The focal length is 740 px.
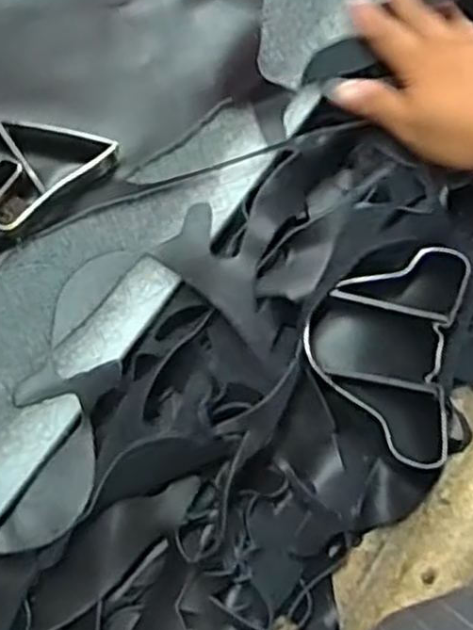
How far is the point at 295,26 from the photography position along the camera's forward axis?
0.521m

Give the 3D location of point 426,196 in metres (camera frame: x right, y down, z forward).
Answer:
(0.119, -0.077, 0.485)

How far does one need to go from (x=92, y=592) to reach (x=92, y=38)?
0.361 meters

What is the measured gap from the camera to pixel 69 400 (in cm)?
44.9

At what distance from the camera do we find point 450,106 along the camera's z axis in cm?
47.1

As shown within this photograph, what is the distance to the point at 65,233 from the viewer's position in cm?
46.8

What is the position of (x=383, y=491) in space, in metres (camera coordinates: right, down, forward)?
(0.086, 0.104, 0.478)

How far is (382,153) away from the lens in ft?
1.653

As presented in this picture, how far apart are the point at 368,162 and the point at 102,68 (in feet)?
0.637

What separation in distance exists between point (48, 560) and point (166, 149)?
0.266 metres

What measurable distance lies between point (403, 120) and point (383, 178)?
0.040m

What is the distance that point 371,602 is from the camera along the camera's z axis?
1.497ft

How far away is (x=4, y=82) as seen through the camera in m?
0.479

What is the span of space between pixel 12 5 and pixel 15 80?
5.9cm

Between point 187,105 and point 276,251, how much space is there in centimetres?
11.8

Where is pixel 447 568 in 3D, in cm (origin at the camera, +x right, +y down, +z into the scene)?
(11.2, 13.6, 44.4)

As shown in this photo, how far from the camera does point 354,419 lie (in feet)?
1.604

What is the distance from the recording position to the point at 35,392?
446mm
